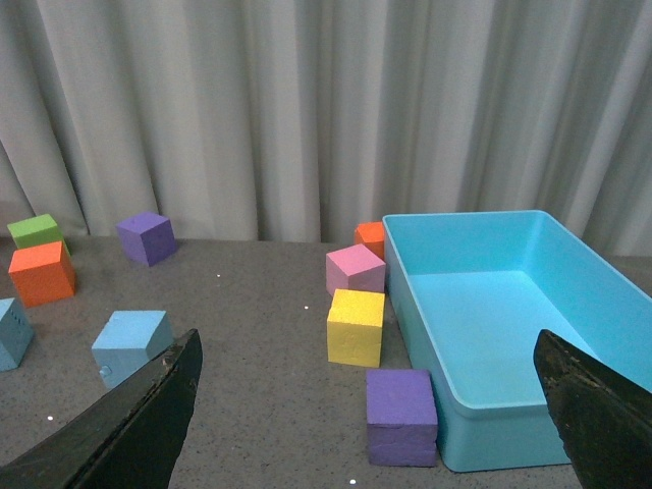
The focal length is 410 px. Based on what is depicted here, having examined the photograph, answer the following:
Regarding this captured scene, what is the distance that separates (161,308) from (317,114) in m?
0.367

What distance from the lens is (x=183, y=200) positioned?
0.701m

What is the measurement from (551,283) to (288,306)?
0.360 metres

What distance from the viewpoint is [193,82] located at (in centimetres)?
57.4

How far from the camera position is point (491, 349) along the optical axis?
0.476 metres

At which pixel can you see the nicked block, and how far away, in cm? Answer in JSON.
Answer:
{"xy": [130, 341], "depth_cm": 40.4}

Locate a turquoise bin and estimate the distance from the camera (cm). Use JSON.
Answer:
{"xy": [489, 307], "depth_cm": 54.2}

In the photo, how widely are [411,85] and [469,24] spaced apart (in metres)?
0.119

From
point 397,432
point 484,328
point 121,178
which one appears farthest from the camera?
point 121,178

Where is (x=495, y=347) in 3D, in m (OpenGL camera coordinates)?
(0.200, -0.116, -0.479)

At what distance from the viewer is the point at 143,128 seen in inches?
25.29

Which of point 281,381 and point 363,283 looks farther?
point 363,283

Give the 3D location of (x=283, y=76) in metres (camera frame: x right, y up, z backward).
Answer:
(-0.061, 0.248, -0.579)

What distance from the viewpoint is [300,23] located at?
54.0 centimetres

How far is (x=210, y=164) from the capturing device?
64.0cm

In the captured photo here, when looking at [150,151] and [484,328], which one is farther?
[150,151]

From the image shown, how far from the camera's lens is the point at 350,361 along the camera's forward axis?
457mm

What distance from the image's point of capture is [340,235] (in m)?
0.756

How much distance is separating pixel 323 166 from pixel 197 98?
221 millimetres
